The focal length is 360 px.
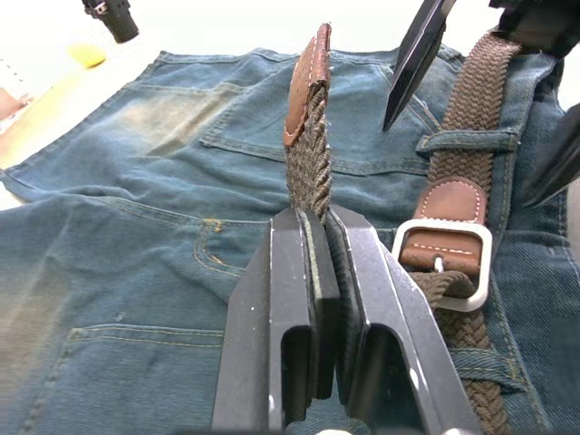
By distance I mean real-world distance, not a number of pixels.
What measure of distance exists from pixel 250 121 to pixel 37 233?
0.207 metres

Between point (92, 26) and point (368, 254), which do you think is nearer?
point (368, 254)

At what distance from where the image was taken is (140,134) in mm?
384

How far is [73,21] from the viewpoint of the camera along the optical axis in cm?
61.0

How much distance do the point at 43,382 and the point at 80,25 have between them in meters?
0.623

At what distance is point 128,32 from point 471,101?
0.627 meters

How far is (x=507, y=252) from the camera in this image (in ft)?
0.584

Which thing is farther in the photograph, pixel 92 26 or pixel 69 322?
pixel 92 26

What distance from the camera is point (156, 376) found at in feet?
0.638

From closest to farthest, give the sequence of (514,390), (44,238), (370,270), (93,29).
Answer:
(370,270)
(514,390)
(44,238)
(93,29)

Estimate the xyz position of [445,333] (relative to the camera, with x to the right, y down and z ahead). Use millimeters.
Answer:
(67, 51, 151)

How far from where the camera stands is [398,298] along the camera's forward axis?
0.063 m

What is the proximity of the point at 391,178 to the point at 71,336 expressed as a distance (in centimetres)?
23.2

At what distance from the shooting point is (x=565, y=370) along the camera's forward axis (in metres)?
0.141

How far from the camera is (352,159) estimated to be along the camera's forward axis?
0.879ft

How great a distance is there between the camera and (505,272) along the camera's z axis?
17.1cm

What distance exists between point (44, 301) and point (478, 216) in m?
0.287

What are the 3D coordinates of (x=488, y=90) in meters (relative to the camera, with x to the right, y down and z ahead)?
(0.130, -0.080, 0.229)

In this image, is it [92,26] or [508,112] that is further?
[92,26]

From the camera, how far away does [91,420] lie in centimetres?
18.6

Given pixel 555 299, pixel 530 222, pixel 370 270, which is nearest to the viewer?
pixel 370 270

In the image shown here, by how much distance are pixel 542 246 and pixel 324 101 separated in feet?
0.486

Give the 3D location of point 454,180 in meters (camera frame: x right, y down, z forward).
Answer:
(0.095, -0.019, 0.202)
